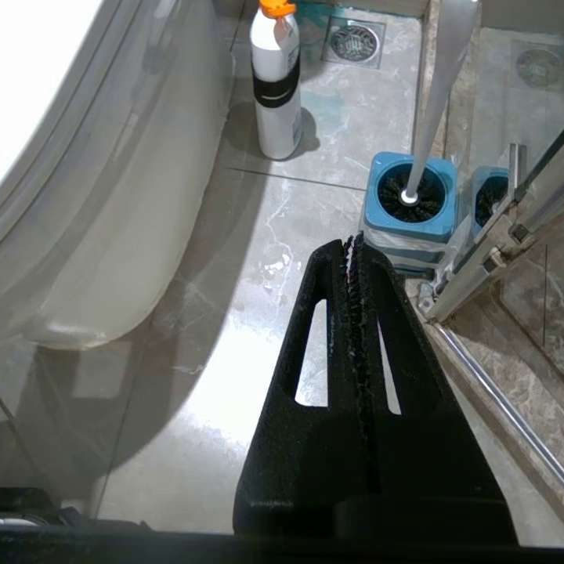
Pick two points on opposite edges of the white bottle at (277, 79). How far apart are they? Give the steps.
Real size ≈ 5.8 cm
Edges: (253, 80), (298, 79)
Size in pixels = sqrt((298 - 253)^2 + (80 - 79)^2) = 45 px
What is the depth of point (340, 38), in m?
0.87
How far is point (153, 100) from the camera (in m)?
0.45
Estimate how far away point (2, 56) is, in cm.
32.7
